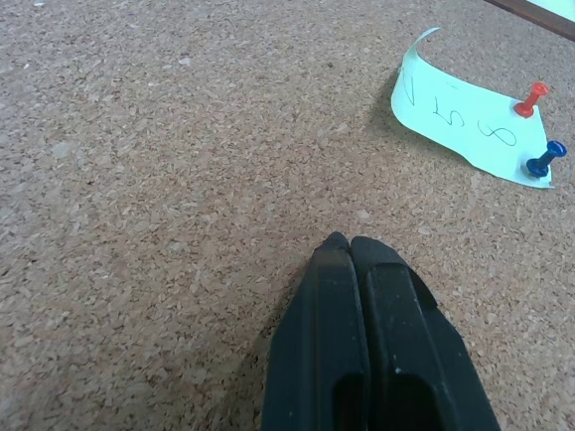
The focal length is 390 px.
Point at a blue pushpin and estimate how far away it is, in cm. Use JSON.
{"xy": [546, 157], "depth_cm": 13.5}
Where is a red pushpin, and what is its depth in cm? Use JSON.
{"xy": [533, 96], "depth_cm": 15.6}
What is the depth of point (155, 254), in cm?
9.8
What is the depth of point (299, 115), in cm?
13.6
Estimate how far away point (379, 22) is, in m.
0.183
